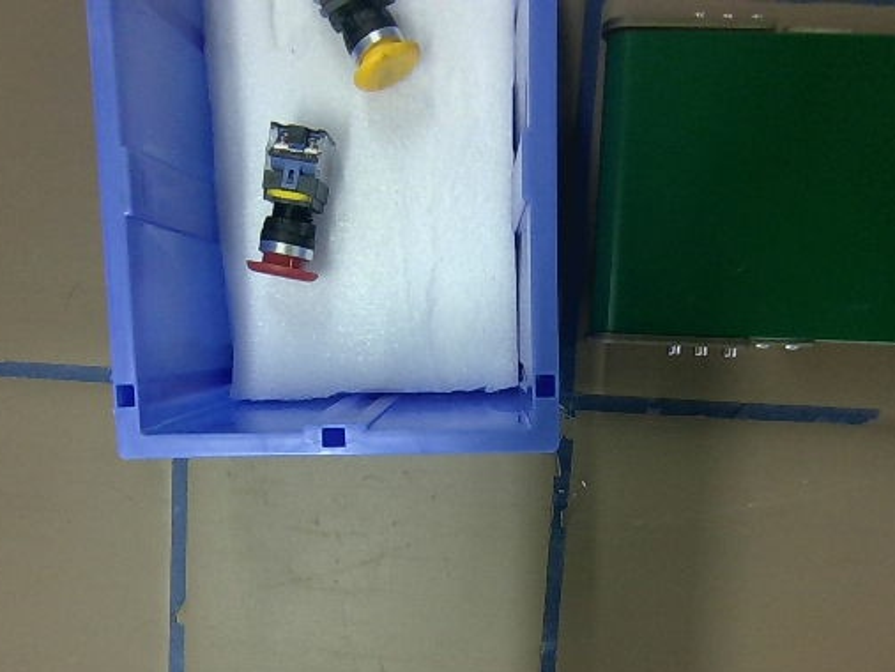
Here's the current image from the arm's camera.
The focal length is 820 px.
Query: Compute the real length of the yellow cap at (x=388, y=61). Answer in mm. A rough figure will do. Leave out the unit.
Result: 39
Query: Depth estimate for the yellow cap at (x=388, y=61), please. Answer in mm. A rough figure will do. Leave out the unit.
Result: 429
